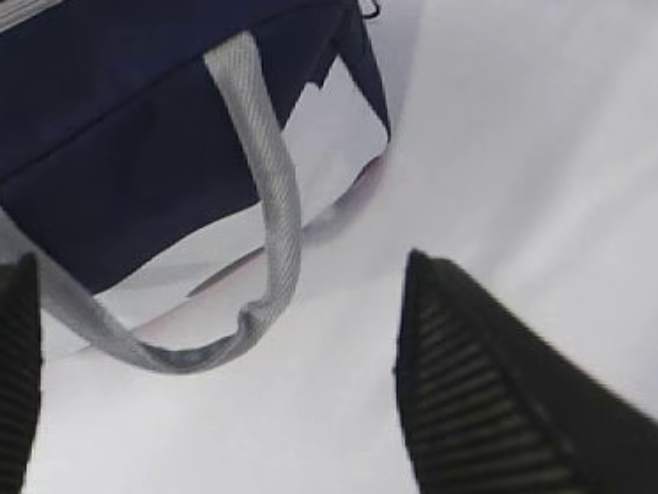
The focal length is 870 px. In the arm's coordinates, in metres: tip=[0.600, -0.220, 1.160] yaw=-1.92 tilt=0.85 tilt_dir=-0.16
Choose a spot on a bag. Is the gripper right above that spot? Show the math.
Bag: pixel (80, 27)
Spot straight below the gripper: (348, 453)
Gap right in the image: about -0.078 m
Gap up in the image: about 0.140 m
Image right, in the arm's axes = (cos(yaw), sin(yaw)) = (cos(-1.92), sin(-1.92)) = (-0.342, -0.940)
Image up, in the arm's axes = (-sin(yaw), cos(yaw)) = (0.940, -0.342)
Move = gap right * image right + gap up * image up = -0.078 * (-0.342, -0.940) + 0.140 * (0.940, -0.342) = (0.158, 0.025) m
Target = tip + move = (0.600, -0.220) + (0.158, 0.025) = (0.758, -0.195) m
Length of the move = sqrt(0.158^2 + 0.025^2) = 0.160 m
Lined up (within 0.02 m)? 0.160 >= 0.02, so no
